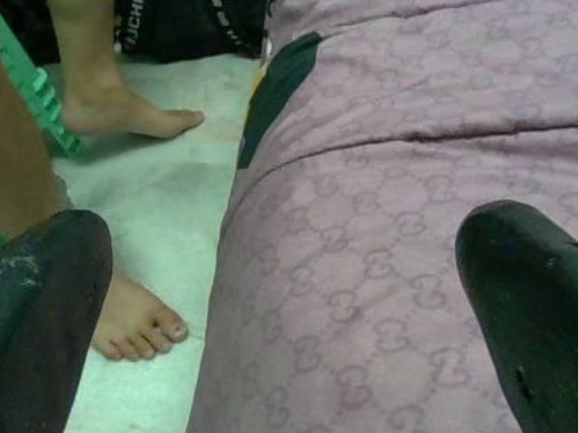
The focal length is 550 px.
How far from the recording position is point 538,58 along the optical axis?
0.305m

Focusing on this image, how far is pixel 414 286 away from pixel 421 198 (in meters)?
0.048

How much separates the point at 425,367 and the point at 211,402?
109 mm

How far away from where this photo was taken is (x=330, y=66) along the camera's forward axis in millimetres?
343

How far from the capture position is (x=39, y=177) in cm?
55.0

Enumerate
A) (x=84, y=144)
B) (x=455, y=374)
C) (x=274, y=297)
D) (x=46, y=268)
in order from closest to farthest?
(x=46, y=268)
(x=455, y=374)
(x=274, y=297)
(x=84, y=144)

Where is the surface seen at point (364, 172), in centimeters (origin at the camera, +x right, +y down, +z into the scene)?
(3.5, -2.1, 26.4)

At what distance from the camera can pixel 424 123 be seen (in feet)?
0.904

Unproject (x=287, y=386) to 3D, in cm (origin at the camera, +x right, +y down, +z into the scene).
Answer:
(-0.1, 6.3, 20.6)

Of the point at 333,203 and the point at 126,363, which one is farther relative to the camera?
the point at 126,363

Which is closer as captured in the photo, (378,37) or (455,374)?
(455,374)

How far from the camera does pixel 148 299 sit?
2.317 ft

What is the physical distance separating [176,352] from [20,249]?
2.168 ft

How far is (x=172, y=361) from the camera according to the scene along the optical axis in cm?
69.6

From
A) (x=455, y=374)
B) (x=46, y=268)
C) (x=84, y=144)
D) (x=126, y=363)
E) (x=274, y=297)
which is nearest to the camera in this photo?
(x=46, y=268)

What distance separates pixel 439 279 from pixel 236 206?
0.145 m

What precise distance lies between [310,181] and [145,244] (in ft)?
1.956

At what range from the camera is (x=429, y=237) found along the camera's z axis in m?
0.228

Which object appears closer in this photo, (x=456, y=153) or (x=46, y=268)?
(x=46, y=268)

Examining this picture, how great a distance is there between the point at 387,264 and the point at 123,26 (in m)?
0.984

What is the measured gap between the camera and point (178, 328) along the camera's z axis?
2.314 ft

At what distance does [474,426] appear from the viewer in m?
0.173

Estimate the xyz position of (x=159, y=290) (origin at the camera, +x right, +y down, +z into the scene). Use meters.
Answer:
(-0.184, 0.104, 0.770)
